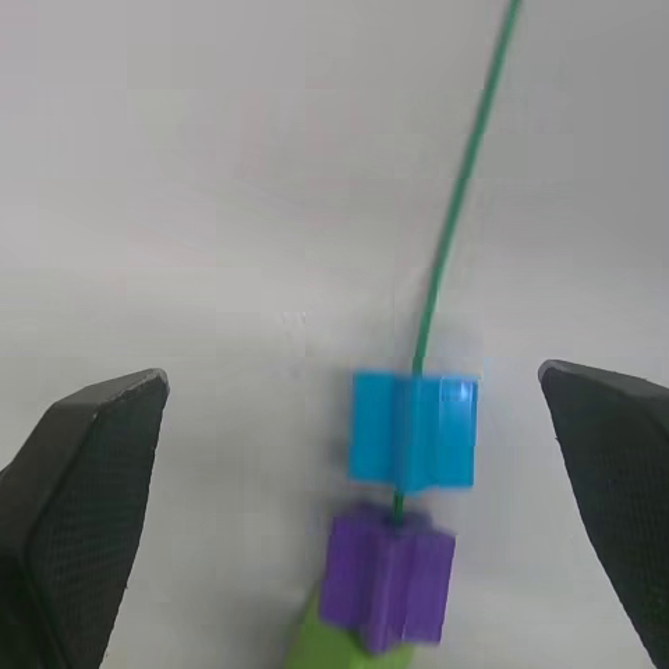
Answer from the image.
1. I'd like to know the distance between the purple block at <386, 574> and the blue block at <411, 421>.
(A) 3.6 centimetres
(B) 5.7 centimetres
A
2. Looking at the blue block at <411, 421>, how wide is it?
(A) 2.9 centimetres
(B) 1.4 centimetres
A
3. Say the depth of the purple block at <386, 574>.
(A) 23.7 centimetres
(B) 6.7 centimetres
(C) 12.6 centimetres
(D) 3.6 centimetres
C
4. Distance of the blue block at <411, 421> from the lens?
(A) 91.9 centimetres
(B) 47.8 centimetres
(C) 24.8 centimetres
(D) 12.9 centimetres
D
